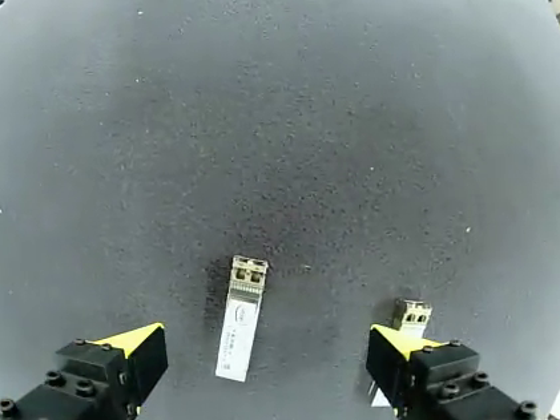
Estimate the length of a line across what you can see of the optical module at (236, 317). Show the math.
Physical span ≈ 1.5 cm
Opposite edges: (223, 315), (257, 321)
Span in pixels = √((257 − 223)² + (321 − 315)²) = 35 px
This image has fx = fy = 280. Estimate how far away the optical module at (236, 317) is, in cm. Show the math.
Depth = focal length × physical span ÷ span in pixels = 280 × 1.5 ÷ 35 = 12.0 cm
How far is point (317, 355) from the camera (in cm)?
12.0
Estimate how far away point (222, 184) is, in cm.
12.3
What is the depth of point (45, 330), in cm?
12.5
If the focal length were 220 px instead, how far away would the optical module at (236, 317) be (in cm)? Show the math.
Depth = focal length × physical span ÷ span in pixels = 220 × 1.5 ÷ 35 = 9.4 cm
